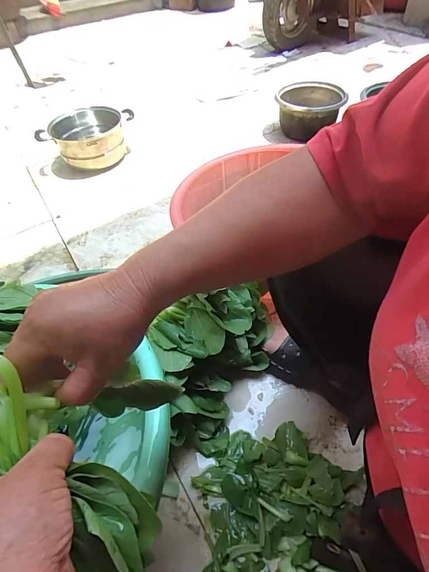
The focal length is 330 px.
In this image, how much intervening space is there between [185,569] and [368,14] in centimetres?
280.8

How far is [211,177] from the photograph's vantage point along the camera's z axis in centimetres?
93.4

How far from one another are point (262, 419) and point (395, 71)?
2.23 meters

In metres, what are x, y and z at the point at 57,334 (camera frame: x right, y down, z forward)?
(-0.106, 0.033, 0.227)

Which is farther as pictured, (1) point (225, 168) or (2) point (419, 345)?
(1) point (225, 168)

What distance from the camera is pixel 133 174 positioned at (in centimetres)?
147.6

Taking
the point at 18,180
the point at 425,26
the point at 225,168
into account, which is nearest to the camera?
the point at 225,168

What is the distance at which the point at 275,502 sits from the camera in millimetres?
542

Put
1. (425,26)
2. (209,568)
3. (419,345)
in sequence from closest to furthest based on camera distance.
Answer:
(419,345) < (209,568) < (425,26)

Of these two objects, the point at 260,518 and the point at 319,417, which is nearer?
the point at 260,518

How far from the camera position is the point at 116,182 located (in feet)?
4.86

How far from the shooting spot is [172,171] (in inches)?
63.68

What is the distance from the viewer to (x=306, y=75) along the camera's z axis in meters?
2.04

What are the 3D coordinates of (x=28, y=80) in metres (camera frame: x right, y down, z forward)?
(-1.053, -1.164, 1.891)

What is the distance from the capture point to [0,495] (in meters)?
0.17

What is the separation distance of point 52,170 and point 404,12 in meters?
2.37

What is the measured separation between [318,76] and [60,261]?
1.94 metres

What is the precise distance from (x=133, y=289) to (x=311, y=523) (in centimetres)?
50.3

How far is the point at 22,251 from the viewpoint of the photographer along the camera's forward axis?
3.499 feet

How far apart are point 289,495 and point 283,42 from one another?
8.487 feet

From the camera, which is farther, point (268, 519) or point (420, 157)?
point (268, 519)

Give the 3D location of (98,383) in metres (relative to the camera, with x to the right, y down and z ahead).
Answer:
(-0.085, 0.071, 0.244)

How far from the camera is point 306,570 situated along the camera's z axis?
491 mm
